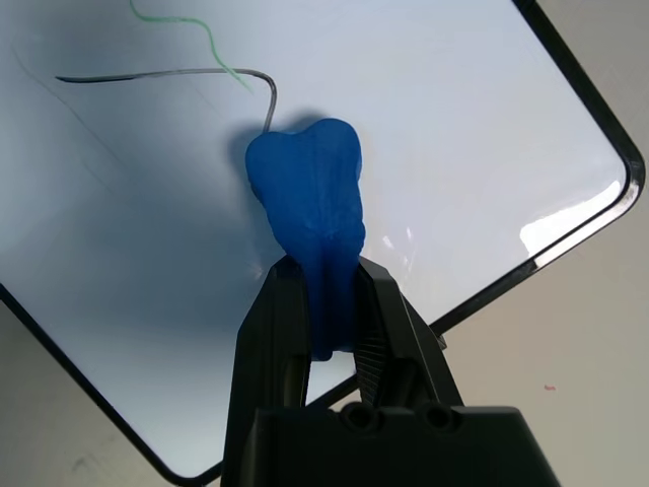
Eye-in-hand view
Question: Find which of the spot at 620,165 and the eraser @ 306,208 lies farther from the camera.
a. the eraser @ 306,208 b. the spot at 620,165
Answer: b

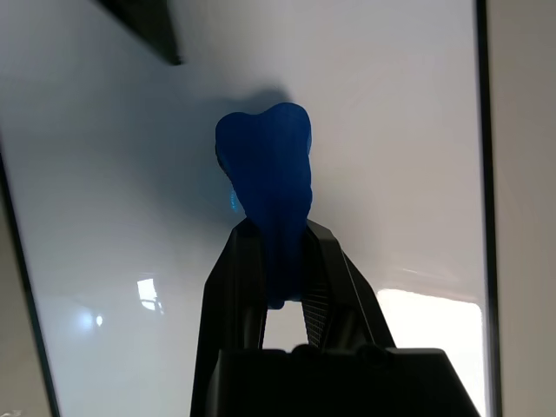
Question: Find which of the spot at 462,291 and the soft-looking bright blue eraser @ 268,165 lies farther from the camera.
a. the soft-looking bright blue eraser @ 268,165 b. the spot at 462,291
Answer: b

